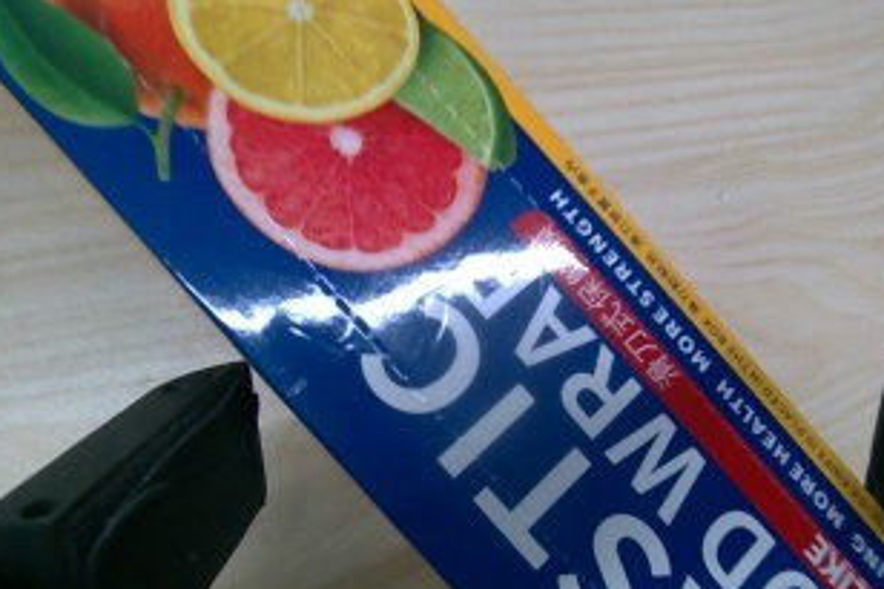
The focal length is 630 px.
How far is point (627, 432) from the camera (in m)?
0.08
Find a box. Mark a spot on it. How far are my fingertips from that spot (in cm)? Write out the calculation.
Where the fingertips would meet: at (555, 383), depth ≈ 11.4 cm
Box: at (569, 429), depth ≈ 7.5 cm
Ahead = object depth - fingertip depth = 7.5 - 11.4 = -3.9 cm
Right of the fingertips ≈ -0.2 cm
Down from the fingertips ≈ 0.3 cm
Distance = √(ahead² + right² + down²) = √((-3.9)² + (-0.2)² + 0.3²) = 3.9 cm
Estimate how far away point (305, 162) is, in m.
0.07
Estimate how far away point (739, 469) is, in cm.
7.9
